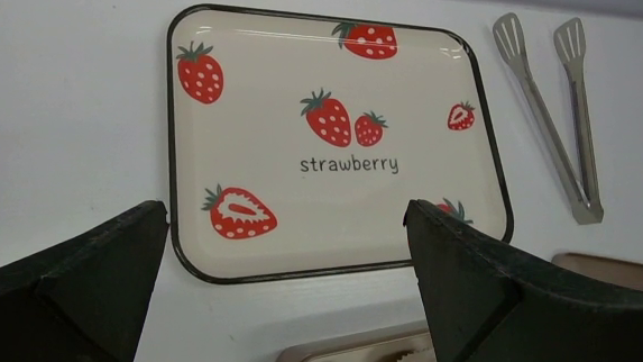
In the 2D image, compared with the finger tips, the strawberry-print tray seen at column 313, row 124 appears higher.
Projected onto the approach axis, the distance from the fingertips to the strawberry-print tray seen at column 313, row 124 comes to 22.4cm.
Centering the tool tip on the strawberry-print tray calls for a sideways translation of 1.7cm to the right.
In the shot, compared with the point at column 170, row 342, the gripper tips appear higher.
